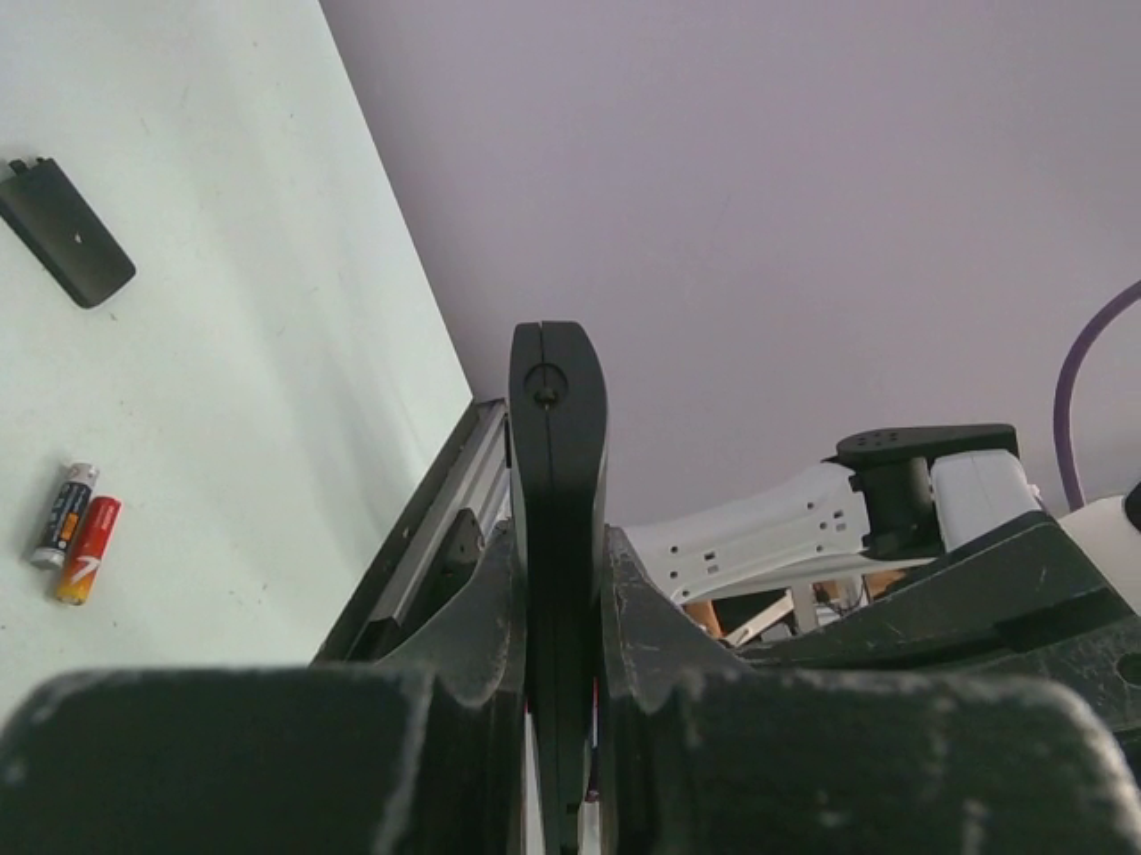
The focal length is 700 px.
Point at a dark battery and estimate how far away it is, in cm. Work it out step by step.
Position in the image: (73, 497)
Edge pixels: (43, 569), (86, 465)
Apparent span = sqrt((86 - 43)^2 + (569 - 465)^2) = 113 px
Real span: about 4.2 cm
Depth = focal length * real span / apparent span = 700 * 4.2 / 113 = 26.0 cm
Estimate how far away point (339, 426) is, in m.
0.48
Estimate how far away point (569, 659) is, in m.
0.10
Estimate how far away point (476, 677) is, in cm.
7.2
